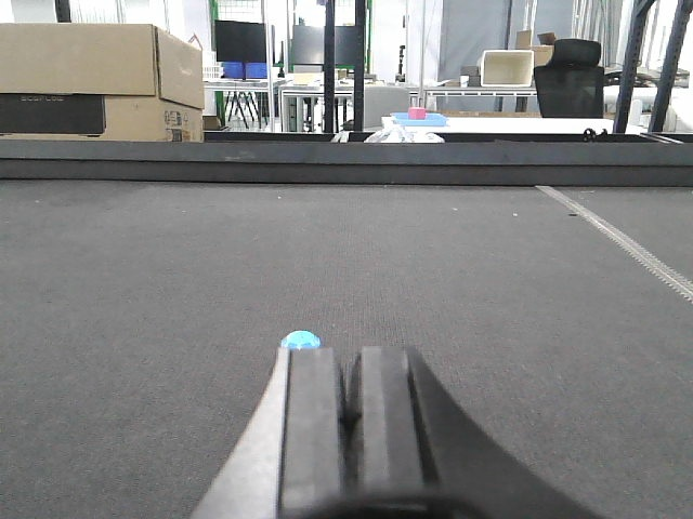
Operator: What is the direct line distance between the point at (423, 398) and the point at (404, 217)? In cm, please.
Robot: 76.3
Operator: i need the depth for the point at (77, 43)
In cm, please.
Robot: 121.0
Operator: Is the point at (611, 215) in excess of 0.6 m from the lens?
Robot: Yes.
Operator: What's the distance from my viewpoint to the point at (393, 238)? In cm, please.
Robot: 75.0
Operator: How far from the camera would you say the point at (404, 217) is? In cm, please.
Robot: 85.0
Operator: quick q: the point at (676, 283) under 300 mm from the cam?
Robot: No.
